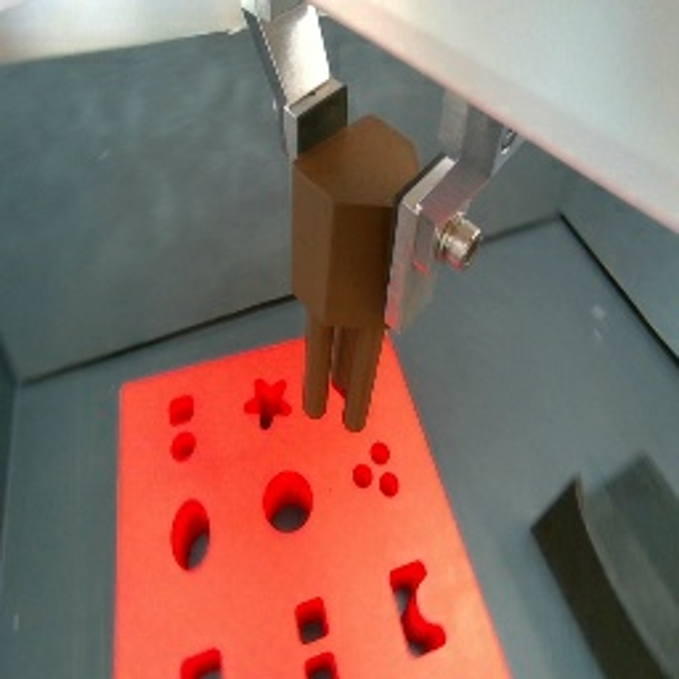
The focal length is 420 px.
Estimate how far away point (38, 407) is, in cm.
38.2
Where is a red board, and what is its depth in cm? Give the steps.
Pixel: (261, 539)
Edge pixels: (118, 510), (449, 510)
Size in the image = 449 − 118 = 331 px
Real size ≈ 23.6 cm
Depth = focal length × real size / size in the image = 420 × 23.6 / 331 = 29.9 cm
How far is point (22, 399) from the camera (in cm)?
38.6
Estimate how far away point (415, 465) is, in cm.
31.7
